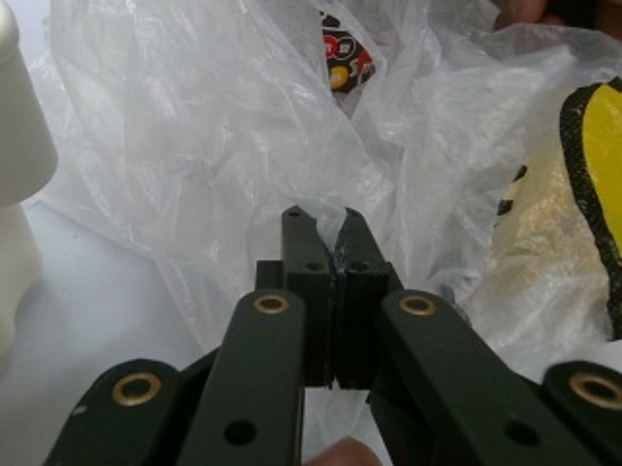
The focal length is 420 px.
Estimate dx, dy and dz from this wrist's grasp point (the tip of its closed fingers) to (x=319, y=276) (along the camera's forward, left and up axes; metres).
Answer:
(-0.047, -0.001, 0.001)

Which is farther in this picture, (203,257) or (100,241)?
(100,241)

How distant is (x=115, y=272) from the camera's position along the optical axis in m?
0.120

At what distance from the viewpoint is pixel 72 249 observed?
122mm

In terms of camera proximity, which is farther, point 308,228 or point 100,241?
point 100,241

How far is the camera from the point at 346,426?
0.291 ft

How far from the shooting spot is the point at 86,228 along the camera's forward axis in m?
0.127

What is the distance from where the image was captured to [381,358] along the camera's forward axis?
0.222 feet

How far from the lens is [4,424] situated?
3.62 inches

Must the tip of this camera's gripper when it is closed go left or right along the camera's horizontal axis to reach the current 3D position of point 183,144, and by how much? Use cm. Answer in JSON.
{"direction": "left", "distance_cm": 3.3}

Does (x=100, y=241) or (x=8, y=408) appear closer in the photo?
(x=8, y=408)

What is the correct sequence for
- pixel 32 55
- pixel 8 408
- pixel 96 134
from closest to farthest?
pixel 8 408
pixel 96 134
pixel 32 55

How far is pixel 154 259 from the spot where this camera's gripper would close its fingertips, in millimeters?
44

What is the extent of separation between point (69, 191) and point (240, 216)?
66mm

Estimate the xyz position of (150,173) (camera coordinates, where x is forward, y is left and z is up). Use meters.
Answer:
(0.112, 0.044, 0.016)

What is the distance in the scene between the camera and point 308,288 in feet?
0.222

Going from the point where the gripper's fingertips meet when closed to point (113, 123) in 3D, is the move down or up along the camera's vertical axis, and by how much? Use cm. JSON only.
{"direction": "up", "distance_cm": 4.0}

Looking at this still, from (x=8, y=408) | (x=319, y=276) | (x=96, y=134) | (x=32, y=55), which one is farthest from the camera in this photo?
(x=32, y=55)

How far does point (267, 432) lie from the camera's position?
0.042 meters

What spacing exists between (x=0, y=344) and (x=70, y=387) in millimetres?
20

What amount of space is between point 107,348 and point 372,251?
7.7 cm

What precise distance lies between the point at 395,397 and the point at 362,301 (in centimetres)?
1.5

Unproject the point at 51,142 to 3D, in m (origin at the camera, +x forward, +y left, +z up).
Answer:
(0.067, 0.044, 0.015)

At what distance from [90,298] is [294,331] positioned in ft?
0.274

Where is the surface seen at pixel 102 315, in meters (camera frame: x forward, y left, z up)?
(0.112, 0.058, -0.023)

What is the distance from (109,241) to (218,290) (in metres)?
0.046

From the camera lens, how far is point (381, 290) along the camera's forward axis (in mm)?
68
